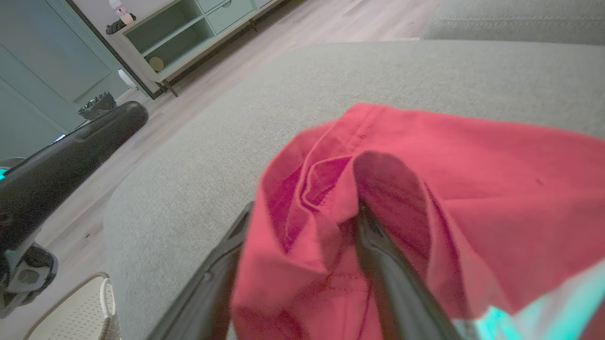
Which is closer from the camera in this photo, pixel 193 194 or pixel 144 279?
pixel 144 279

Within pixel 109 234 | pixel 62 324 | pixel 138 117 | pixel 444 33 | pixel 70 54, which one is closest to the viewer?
pixel 138 117

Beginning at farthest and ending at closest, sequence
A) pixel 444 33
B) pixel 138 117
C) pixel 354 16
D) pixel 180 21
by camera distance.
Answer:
pixel 180 21, pixel 354 16, pixel 444 33, pixel 138 117

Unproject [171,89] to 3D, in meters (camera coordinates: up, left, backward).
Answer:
(0.739, 0.983, -1.716)

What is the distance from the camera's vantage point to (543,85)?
165 mm

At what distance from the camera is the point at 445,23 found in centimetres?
37.8

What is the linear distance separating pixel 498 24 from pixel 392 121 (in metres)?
0.364

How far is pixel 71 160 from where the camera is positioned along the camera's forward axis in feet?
0.314

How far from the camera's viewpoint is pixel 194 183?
265 millimetres

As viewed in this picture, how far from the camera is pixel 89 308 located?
0.524 m

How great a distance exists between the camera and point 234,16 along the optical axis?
1.812 meters

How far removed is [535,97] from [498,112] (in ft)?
0.097

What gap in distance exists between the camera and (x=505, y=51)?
21.2cm

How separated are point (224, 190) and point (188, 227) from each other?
4.9cm

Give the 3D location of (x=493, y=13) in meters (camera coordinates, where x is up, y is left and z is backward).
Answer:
(0.261, -0.284, -0.328)

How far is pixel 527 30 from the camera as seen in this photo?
0.302 metres

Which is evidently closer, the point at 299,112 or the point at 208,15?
the point at 299,112

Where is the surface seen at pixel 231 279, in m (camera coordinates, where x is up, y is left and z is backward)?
(-0.029, 0.023, -0.074)

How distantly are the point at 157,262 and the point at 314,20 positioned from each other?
198.5cm

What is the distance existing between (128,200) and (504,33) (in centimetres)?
59.1

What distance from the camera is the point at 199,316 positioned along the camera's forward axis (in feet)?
0.196

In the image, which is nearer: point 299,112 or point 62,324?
point 299,112

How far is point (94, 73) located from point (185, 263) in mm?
3043
